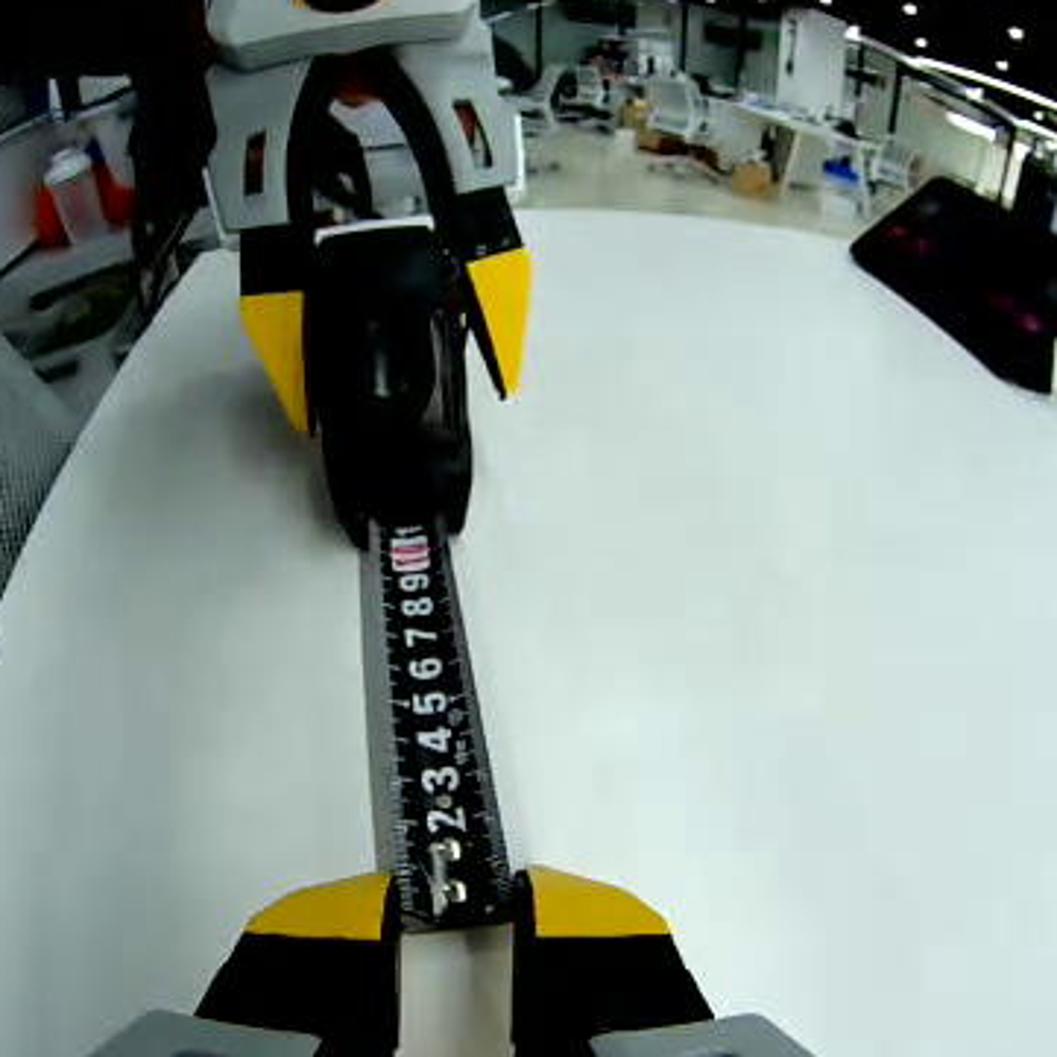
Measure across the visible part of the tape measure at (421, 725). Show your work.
Actual size ≈ 2.5 cm
Edge pixels: (374, 735), (477, 715)
Apparent size = √((477 − 374)² + (735 − 715)²) = 105 px
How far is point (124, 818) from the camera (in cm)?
13.6
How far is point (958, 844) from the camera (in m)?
0.119
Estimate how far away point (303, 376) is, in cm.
18.8
